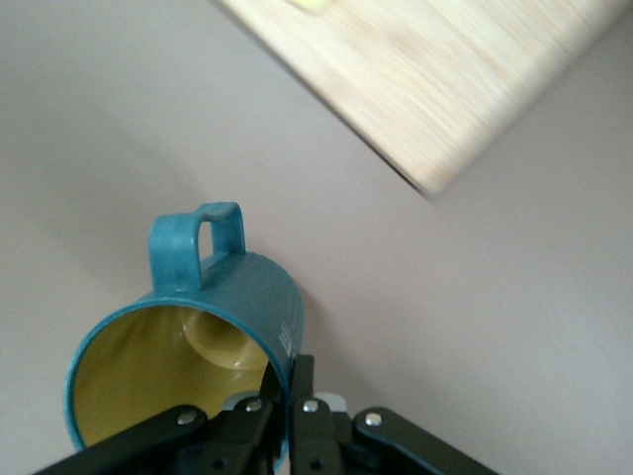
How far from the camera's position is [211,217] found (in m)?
0.165

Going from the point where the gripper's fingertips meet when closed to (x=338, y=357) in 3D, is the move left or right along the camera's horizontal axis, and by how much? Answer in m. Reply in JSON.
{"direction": "right", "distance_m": 0.026}

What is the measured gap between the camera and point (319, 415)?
0.374ft

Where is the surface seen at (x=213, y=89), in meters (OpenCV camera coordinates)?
(-0.078, -0.111, 0.282)

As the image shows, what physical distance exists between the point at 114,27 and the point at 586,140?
1.160 feet

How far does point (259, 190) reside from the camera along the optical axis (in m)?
0.284

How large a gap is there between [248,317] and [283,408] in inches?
1.36

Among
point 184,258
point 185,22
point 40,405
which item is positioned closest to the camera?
point 184,258

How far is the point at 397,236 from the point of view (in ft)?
0.913

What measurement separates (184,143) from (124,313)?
0.185 metres

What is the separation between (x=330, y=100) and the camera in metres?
0.268

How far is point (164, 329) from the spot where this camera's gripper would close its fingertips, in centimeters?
7.2

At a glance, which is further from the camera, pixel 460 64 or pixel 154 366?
pixel 460 64

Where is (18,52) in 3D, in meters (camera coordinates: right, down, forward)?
(-0.231, -0.143, 0.292)

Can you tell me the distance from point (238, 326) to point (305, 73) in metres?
0.203

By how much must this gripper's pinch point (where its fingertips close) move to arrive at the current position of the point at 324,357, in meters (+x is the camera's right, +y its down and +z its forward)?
(0.015, 0.029, 0.123)

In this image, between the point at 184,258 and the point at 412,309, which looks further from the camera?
the point at 412,309

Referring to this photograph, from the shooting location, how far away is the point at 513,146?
269mm

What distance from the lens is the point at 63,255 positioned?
29.7 cm

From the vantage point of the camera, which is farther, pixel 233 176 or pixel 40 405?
pixel 40 405

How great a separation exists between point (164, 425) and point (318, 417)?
0.044 meters

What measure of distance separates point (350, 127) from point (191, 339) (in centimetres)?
17.6

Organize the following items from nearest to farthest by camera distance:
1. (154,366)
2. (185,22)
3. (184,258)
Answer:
(184,258), (154,366), (185,22)

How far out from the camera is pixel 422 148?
0.865 feet

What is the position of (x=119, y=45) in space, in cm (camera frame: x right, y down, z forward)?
(-15.1, -14.6, 28.6)

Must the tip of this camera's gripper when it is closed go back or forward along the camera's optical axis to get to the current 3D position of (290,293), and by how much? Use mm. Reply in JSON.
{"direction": "forward", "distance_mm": 38}

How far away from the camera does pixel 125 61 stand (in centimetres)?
28.6
